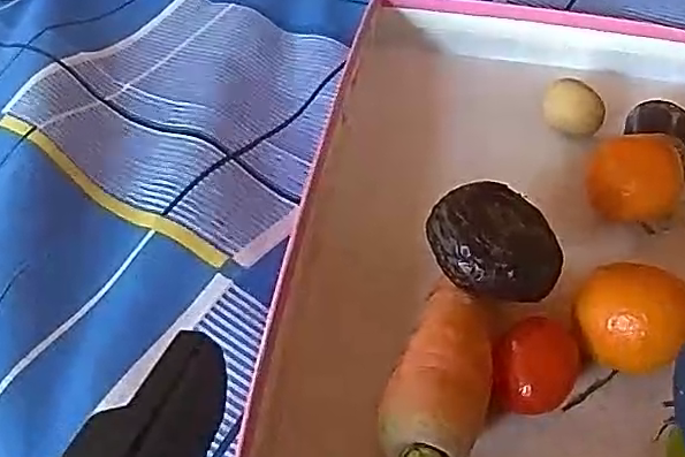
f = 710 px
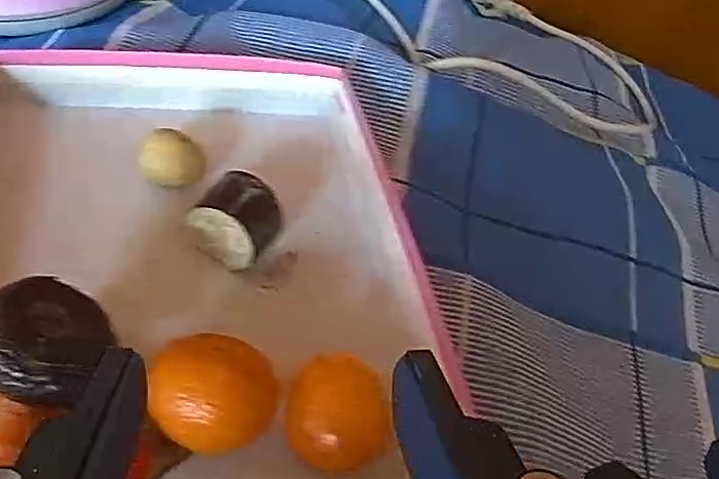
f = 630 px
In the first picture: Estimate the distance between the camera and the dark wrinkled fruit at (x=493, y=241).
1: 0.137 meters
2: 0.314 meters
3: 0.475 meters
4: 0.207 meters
4: 0.207 meters

